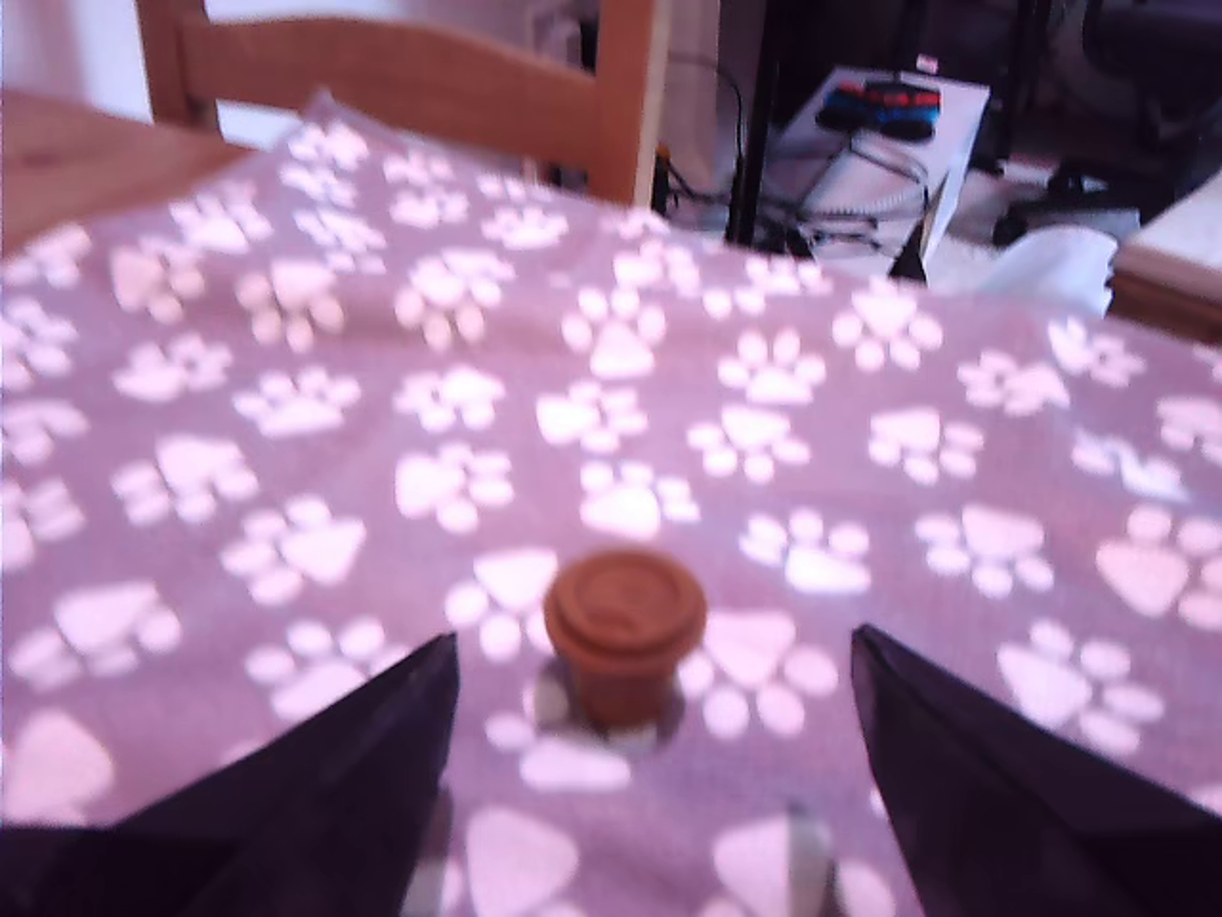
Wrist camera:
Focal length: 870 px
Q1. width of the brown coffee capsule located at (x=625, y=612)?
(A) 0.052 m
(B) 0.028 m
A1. B

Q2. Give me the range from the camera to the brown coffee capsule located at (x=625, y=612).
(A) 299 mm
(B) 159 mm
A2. B

